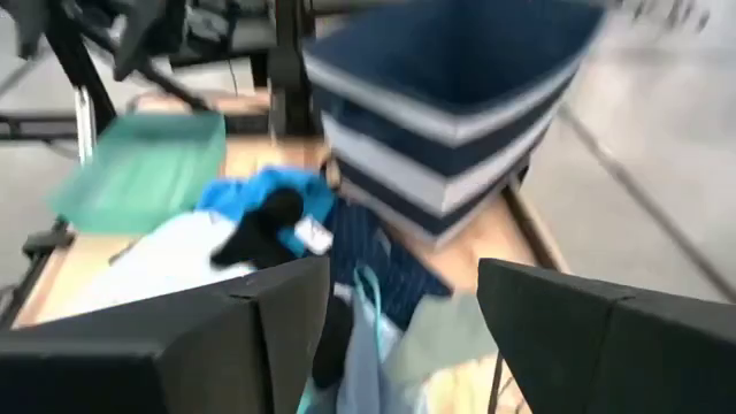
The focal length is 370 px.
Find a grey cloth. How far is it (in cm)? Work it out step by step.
Position in the image: (449, 339)
Opposite edges: (416, 307), (446, 367)
Span in pixels = √((446 - 416)² + (367 - 307)²) = 67 px
True span ≈ 8.3 cm
Distance from the camera = focal length × true span / span in pixels = 370 × 8.3 / 67 = 45.8 cm
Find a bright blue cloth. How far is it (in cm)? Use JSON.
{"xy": [231, 197], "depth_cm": 53.1}
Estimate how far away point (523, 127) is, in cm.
47.3
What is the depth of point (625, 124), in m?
2.462
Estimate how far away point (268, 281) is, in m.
0.075
